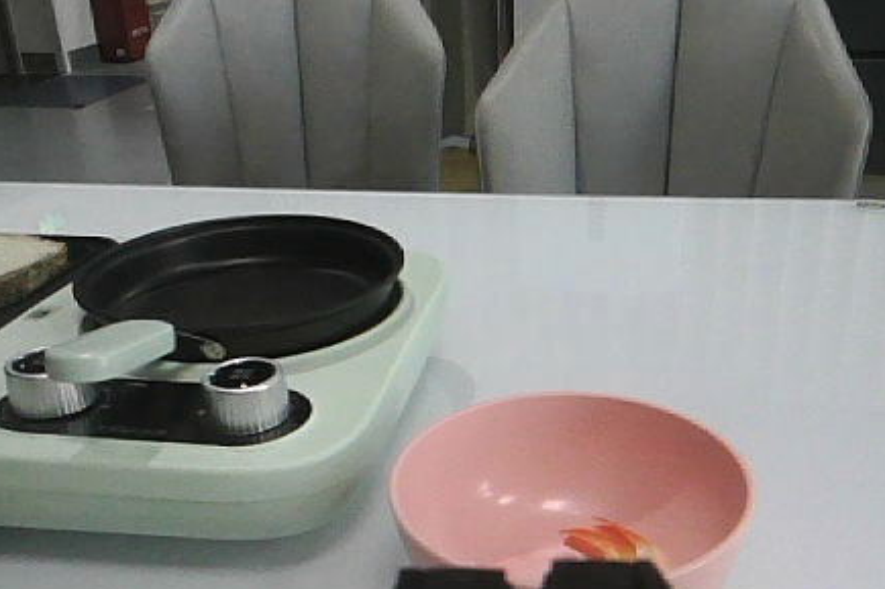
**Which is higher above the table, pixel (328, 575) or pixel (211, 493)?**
Pixel (211, 493)

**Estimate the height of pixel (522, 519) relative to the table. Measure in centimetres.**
~1.6 centimeters

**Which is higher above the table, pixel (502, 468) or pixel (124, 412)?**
Pixel (124, 412)

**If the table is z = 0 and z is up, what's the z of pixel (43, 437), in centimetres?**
~5.9 centimeters

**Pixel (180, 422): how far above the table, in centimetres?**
~6.0 centimeters

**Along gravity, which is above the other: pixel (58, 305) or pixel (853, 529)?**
Pixel (58, 305)

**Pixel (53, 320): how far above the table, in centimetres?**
~5.9 centimeters

